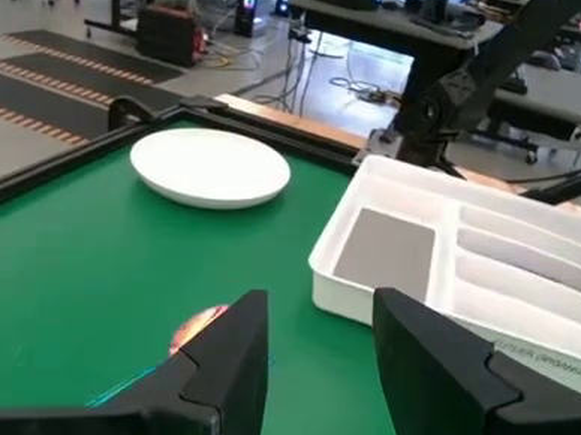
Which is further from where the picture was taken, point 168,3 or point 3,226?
point 168,3

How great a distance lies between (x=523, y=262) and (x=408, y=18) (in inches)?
36.54

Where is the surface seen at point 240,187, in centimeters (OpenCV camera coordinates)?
(-6.4, -3.7, 61.5)

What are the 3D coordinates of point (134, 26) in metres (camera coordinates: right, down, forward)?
(-1.525, -1.860, 4.723)

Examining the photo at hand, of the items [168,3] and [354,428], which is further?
[168,3]

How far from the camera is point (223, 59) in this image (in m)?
4.517

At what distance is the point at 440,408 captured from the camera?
2.86 inches

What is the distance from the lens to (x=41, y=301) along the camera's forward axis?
1.299 feet

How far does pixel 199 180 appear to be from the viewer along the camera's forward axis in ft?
2.044

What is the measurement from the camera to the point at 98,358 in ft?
1.173

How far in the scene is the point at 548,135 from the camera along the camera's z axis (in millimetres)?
1139

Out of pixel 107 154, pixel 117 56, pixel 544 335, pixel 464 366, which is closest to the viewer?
pixel 464 366

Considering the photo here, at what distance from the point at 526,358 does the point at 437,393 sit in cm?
37.8

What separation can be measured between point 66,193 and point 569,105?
1064 millimetres

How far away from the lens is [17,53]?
3.713m

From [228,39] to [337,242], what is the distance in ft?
16.592

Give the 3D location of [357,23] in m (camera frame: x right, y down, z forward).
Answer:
(0.172, -0.507, 1.283)

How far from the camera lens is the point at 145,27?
13.645 ft

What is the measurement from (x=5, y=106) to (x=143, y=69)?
1.277m

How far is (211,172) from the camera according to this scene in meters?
0.643

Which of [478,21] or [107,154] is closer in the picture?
[107,154]

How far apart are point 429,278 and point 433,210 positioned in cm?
13.2

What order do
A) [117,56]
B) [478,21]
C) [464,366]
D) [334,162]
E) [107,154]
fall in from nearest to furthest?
[464,366], [107,154], [334,162], [478,21], [117,56]
